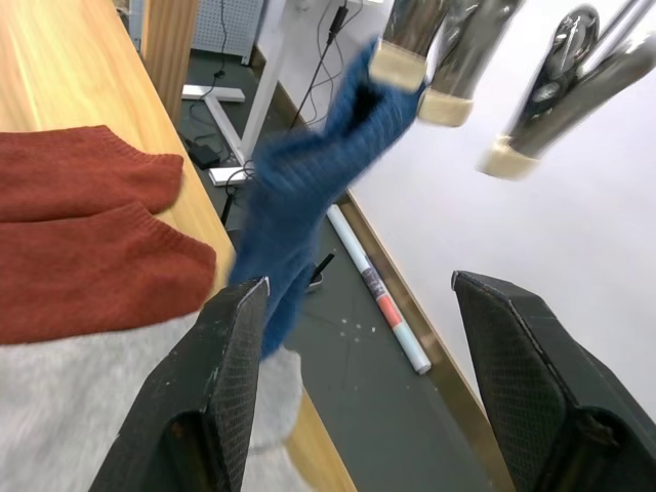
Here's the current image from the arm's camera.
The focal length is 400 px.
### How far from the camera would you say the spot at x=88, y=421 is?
0.20 metres

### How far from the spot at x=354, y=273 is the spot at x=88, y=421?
1.09 metres

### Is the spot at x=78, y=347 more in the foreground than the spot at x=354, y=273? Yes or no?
Yes

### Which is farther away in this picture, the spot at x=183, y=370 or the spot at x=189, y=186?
The spot at x=189, y=186

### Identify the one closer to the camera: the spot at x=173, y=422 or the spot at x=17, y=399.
The spot at x=173, y=422

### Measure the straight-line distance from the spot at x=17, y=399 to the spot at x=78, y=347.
0.04 metres

